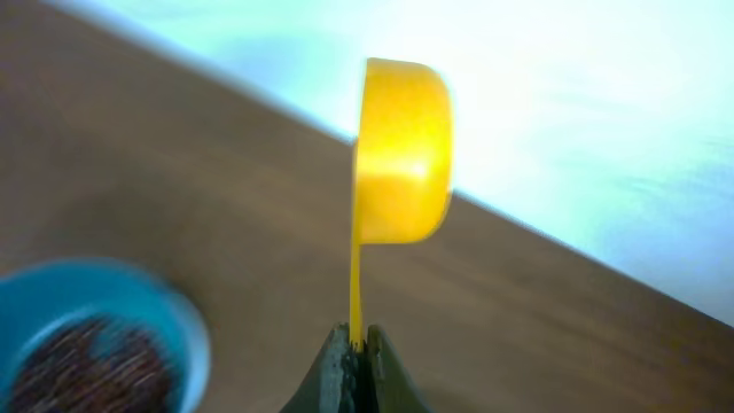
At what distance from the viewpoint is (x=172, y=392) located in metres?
0.28

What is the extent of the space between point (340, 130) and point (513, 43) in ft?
0.75

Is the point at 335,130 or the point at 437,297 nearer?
the point at 437,297

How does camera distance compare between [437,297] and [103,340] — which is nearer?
[103,340]

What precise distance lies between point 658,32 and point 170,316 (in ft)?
1.38

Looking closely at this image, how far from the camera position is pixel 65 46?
0.43 meters

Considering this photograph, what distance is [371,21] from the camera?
0.34m

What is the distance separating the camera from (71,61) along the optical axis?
0.43m

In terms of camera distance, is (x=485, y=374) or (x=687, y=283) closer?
(x=485, y=374)

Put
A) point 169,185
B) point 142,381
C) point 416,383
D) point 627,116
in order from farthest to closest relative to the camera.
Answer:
point 169,185 > point 416,383 > point 627,116 > point 142,381

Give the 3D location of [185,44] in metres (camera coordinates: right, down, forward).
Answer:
(-0.227, -0.205, 0.470)

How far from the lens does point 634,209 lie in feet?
1.26

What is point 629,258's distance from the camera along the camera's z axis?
1.475 feet

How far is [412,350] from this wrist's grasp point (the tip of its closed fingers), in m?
0.31

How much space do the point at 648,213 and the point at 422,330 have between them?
26.3 cm

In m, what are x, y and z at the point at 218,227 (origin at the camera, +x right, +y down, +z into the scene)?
(-0.151, 0.023, 0.386)

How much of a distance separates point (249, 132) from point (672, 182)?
0.44 m

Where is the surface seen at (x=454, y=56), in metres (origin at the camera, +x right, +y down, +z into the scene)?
(0.082, -0.134, 0.333)

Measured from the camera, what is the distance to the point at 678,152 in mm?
313

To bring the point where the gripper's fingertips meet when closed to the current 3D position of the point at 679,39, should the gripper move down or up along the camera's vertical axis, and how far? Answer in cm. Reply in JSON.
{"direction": "up", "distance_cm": 14.7}

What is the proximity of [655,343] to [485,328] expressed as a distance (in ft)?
0.71

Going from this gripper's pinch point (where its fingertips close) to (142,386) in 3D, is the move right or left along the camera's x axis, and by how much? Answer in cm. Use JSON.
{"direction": "left", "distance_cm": 16.8}

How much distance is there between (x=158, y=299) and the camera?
30.6 cm

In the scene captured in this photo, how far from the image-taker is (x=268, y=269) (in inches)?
14.98

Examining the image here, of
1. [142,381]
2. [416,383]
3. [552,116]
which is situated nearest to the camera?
[142,381]

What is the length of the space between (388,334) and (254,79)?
344 mm

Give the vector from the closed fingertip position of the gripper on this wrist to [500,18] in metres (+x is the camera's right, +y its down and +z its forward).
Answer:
(0.107, -0.181, 0.194)
